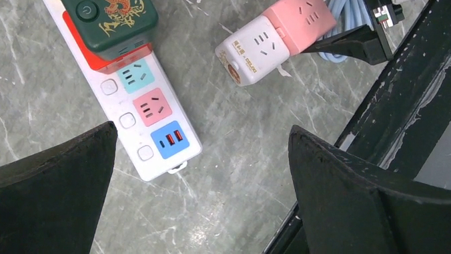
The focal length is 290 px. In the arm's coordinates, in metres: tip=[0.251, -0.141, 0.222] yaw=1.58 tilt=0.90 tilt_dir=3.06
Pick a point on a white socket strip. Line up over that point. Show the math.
White socket strip: pixel (155, 162)
Going straight down, the gripper lands at: (189, 111)
Gap right in the picture ~ -0.040 m
Gap up in the picture ~ -0.058 m
Picture right, in the arm's axes = (cos(yaw), sin(yaw)) = (cos(1.58), sin(1.58)) = (-0.009, 1.000)
Picture up, in the arm's axes = (-sin(yaw), cos(yaw)) = (-1.000, -0.009)
Move = gap right * picture right + gap up * picture up = -0.040 * (-0.009, 1.000) + (-0.058) * (-1.000, -0.009) = (0.058, -0.039) m
Goal = tip + move = (0.251, -0.141) + (0.058, -0.039) = (0.309, -0.180) m
Distance to move = sqrt(0.058**2 + (-0.039)**2) = 0.070 m
Lined up already (within 0.02 m)? 0.070 >= 0.02, so no
